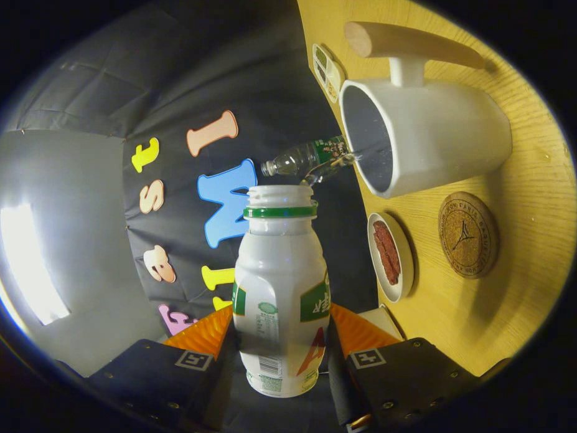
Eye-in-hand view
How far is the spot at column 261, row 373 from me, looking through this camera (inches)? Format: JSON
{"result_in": 3.8}

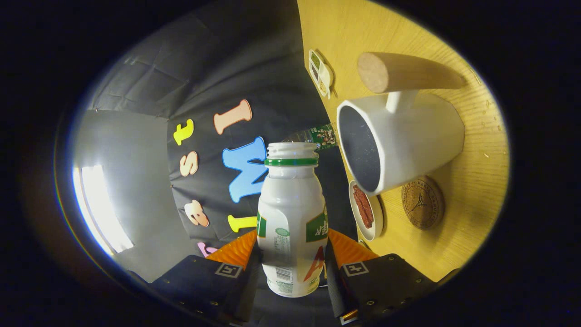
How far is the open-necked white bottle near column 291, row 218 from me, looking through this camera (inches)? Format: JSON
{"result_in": 3.6}

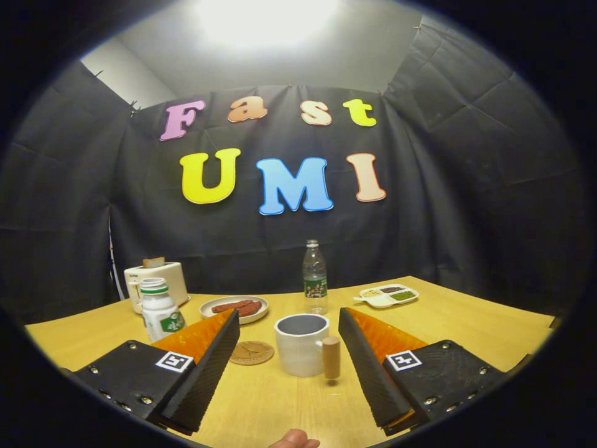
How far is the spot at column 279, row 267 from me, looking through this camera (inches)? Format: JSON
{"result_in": 34.6}

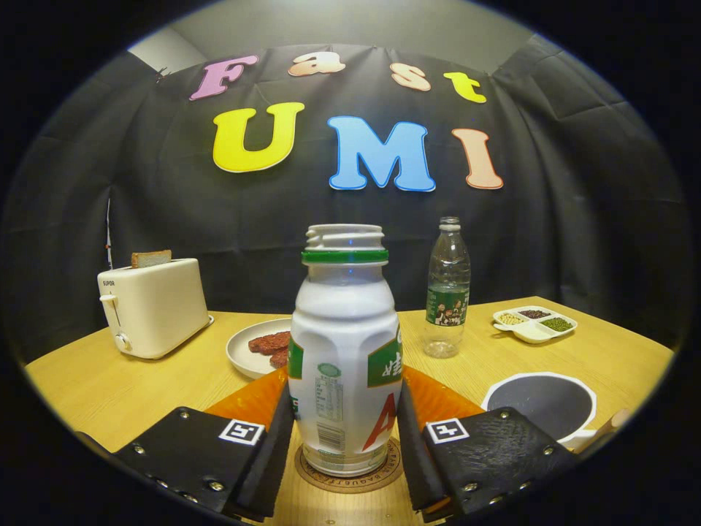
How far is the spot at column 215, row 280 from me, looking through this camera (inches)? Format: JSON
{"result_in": 24.9}

